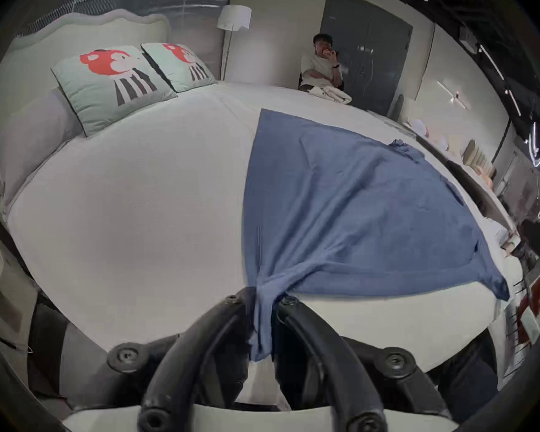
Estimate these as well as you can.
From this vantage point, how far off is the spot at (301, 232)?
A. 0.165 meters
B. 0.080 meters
A.
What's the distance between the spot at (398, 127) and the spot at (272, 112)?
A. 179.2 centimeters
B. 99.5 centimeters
B.
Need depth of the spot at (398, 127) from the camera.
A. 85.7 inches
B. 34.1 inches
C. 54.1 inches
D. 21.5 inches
B.
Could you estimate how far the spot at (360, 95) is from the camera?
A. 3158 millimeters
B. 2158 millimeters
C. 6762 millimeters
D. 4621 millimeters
B.
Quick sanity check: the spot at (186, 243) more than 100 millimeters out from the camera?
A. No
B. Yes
B.
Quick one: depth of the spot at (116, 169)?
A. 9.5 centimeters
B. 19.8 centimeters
B.
